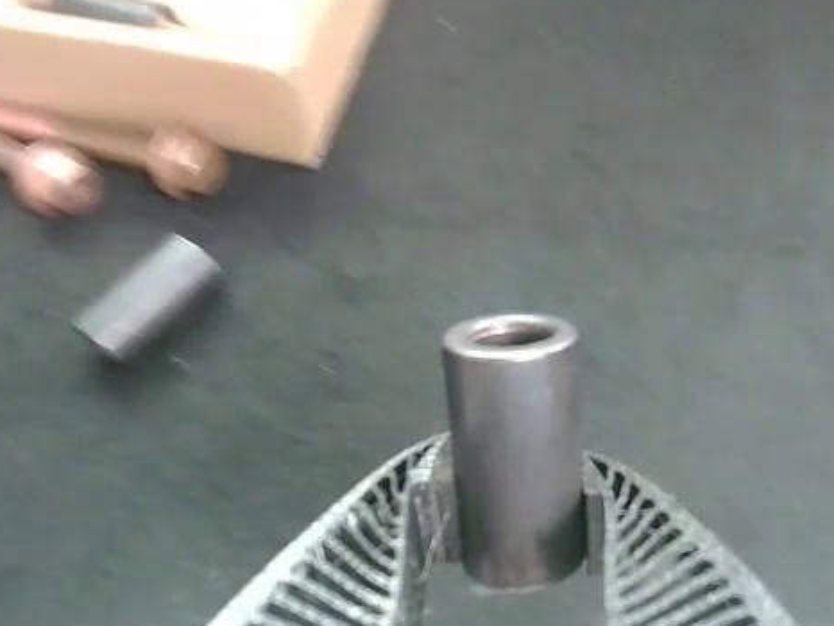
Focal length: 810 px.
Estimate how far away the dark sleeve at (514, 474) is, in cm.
11.5
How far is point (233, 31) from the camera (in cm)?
27.9
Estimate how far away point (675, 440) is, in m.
0.223
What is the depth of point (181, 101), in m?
0.232
